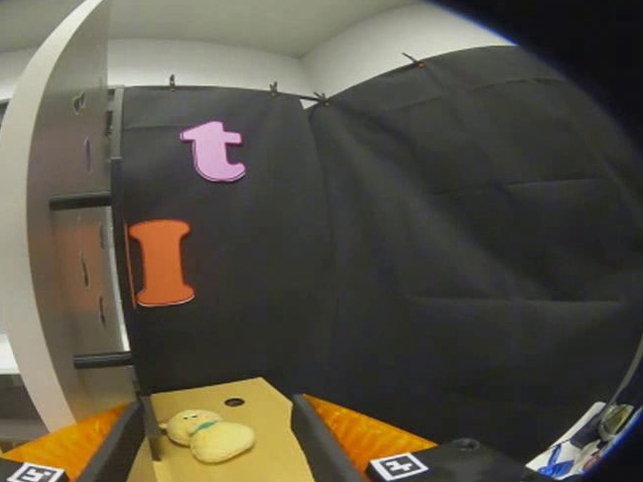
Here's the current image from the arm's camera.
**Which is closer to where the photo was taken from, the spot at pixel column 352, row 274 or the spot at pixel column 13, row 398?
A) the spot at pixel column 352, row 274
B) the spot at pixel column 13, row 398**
B

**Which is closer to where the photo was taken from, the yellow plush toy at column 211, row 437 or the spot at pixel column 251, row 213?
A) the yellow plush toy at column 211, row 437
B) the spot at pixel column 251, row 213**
A

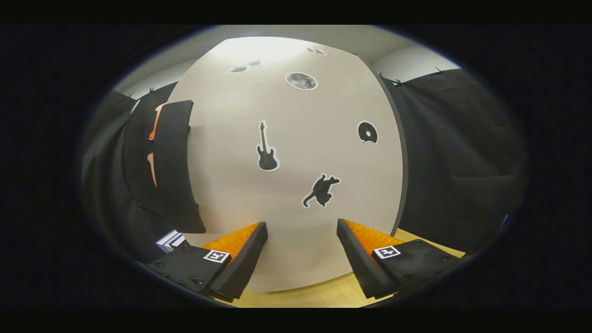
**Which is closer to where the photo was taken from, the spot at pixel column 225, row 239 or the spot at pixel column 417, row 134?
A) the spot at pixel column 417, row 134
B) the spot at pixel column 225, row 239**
B

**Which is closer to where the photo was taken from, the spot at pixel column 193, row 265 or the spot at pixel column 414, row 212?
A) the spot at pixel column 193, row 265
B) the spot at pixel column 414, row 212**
A

